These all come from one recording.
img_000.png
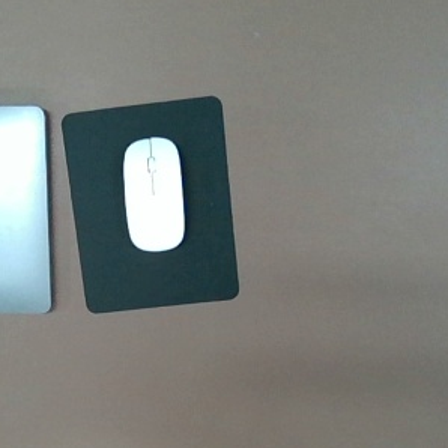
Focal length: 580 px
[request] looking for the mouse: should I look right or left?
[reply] left
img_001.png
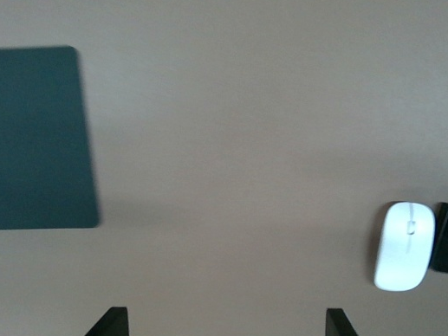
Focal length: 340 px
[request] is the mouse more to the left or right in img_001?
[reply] right
